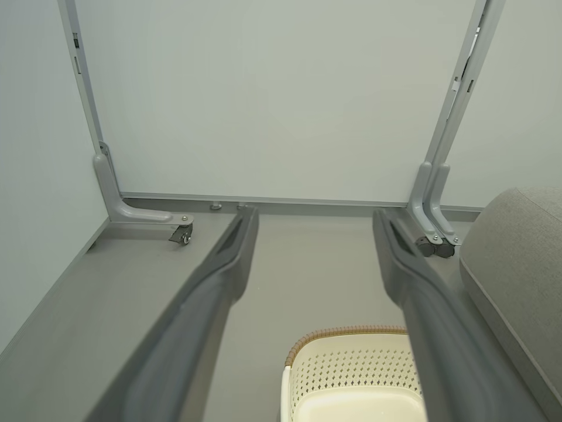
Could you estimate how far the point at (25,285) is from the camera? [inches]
20.8

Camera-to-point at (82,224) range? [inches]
27.3

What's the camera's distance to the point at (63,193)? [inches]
24.3

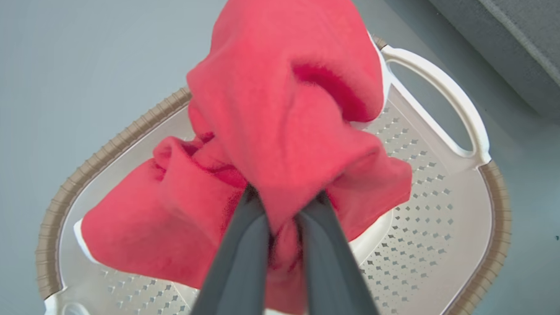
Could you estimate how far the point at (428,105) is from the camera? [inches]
15.6

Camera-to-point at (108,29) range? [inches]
15.7

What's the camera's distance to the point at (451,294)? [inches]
9.1

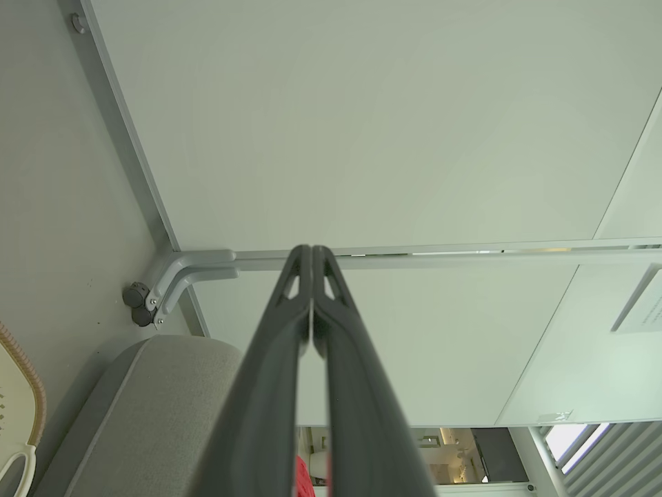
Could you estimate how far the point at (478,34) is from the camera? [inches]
24.6

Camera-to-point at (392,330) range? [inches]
46.1

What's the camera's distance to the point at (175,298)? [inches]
36.2

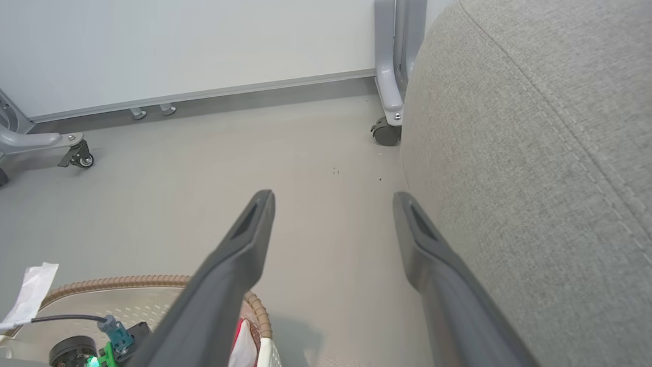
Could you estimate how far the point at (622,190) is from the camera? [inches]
4.7

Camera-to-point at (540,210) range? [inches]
5.7

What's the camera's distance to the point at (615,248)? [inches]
4.5

